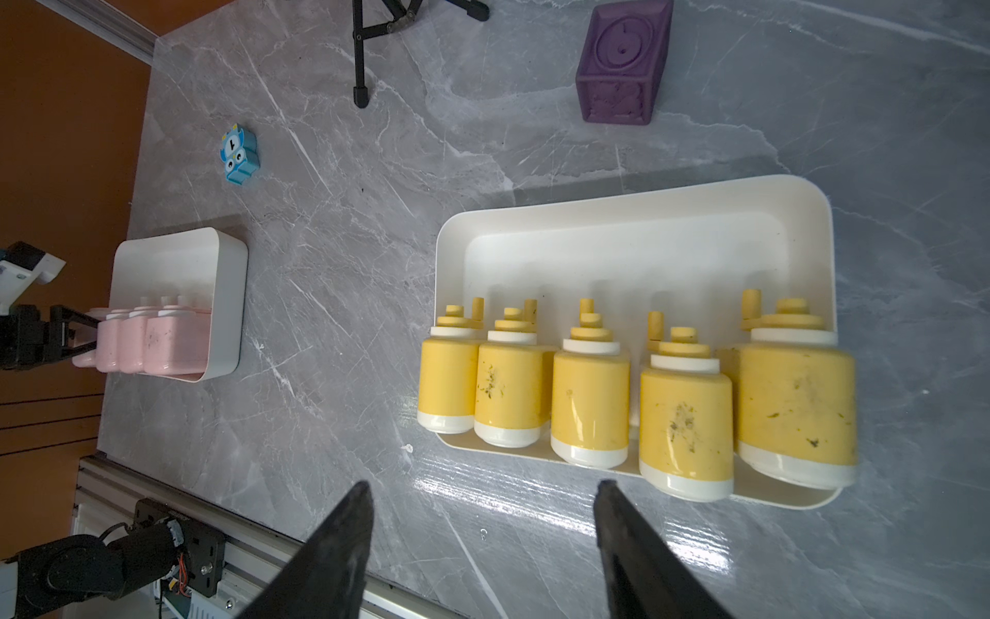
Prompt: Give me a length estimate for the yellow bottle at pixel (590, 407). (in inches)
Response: 4.5

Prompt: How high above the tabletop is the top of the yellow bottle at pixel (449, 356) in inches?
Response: 3.5

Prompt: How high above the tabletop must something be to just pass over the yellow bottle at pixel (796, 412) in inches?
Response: 3.6

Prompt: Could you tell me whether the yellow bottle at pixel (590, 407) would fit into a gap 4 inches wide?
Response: Yes

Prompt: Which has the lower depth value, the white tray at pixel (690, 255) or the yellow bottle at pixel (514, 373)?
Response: yellow bottle

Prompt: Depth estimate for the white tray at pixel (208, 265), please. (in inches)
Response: 20.1

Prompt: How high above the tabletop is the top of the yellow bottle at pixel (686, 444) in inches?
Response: 3.5

